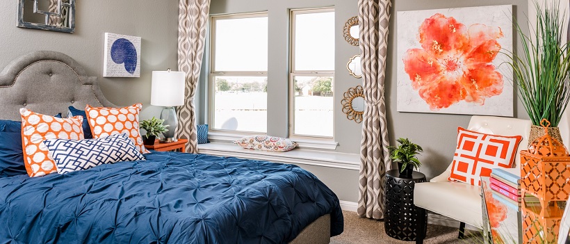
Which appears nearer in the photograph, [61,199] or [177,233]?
[177,233]

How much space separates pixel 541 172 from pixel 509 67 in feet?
7.67

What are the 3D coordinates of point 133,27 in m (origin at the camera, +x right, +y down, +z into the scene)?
(-1.56, -0.97, 4.05)

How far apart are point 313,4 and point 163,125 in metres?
2.03

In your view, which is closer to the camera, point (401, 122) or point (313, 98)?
point (401, 122)

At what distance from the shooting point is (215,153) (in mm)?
4410

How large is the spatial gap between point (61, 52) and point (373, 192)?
296 centimetres

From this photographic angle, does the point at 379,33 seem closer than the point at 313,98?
Yes

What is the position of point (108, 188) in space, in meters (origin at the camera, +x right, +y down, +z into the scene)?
(-0.95, 0.36, 2.12)

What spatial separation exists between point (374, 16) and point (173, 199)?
2.54 metres

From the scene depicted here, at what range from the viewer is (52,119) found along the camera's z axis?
270 cm

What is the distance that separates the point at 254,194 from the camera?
2.10 m

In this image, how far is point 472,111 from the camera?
11.0ft

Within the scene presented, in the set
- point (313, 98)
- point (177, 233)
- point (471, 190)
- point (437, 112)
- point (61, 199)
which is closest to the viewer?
point (177, 233)

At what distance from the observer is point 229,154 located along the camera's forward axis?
434cm

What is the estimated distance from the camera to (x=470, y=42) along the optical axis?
131 inches

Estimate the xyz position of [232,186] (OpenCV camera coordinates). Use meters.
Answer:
(-0.29, 0.36, 2.21)

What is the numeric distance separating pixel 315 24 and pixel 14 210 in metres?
3.21

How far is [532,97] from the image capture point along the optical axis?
148 centimetres

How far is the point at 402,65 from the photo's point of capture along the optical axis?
141 inches

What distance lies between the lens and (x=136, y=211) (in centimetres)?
183

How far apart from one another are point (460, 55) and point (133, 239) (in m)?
2.93

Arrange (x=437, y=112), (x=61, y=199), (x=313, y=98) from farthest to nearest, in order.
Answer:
1. (x=313, y=98)
2. (x=437, y=112)
3. (x=61, y=199)
